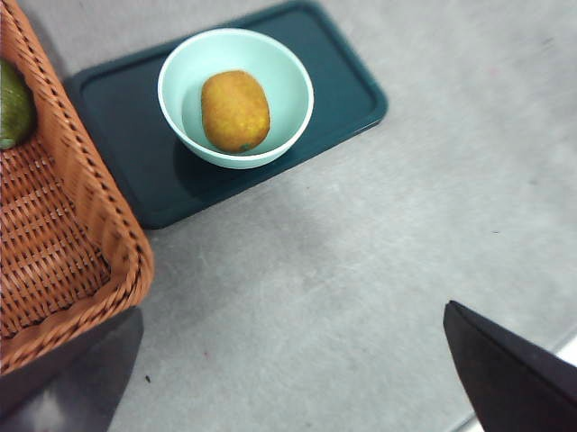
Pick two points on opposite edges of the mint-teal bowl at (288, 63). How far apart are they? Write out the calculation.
True size ~ 12.5 cm
Edges: (182, 42), (289, 149)
Apparent size = sqrt((289 - 182)**2 + (149 - 42)**2) = 151 px
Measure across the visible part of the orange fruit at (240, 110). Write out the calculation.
True size ~ 5.5 cm
Edges: (202, 116), (268, 106)
Apparent size = sqrt((268 - 202)**2 + (116 - 106)**2) = 67 px
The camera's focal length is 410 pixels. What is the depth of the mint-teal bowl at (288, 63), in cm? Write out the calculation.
Depth = focal length * true size / apparent size = 410 * 12.5 / 151 = 33.9 cm
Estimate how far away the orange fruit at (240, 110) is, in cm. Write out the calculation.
Depth = focal length * true size / apparent size = 410 * 5.5 / 67 = 33.7 cm
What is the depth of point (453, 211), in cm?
38.3
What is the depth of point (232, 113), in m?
0.329
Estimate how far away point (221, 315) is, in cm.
31.9
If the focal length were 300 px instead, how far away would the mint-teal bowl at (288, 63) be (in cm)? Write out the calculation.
Depth = focal length * true size / apparent size = 300 * 12.5 / 151 = 24.8 cm
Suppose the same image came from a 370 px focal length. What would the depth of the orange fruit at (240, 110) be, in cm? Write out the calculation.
Depth = focal length * true size / apparent size = 370 * 5.5 / 67 = 30.4 cm
